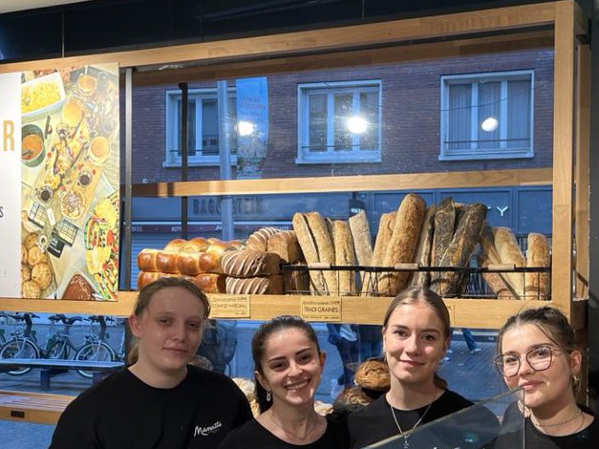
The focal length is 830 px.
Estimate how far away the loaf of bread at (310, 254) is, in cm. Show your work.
Endpoints: (298, 212), (321, 295)
Real span: about 27.6 cm
Apparent span = sqrt((321 - 298)^2 + (295 - 212)^2) = 86 px
Distance from the camera = focal length * real span / apparent span = 830 * 27.6 / 86 = 266.4 cm
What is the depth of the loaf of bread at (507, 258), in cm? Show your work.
Endpoints: (498, 226), (522, 297)
Real span: about 21.7 cm
Apparent span = sqrt((522 - 498)^2 + (297 - 226)^2) = 75 px
Distance from the camera = focal length * real span / apparent span = 830 * 21.7 / 75 = 240.1 cm
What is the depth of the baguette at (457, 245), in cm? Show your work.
Endpoints: (477, 203), (443, 297)
Real span: about 29.0 cm
Apparent span = sqrt((477 - 443)^2 + (297 - 203)^2) = 100 px
Distance from the camera = focal length * real span / apparent span = 830 * 29.0 / 100 = 240.7 cm
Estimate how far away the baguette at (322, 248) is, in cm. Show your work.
Endpoints: (312, 211), (337, 294)
Real span: about 27.4 cm
Apparent span = sqrt((337 - 312)^2 + (294 - 211)^2) = 87 px
Distance from the camera = focal length * real span / apparent span = 830 * 27.4 / 87 = 261.4 cm
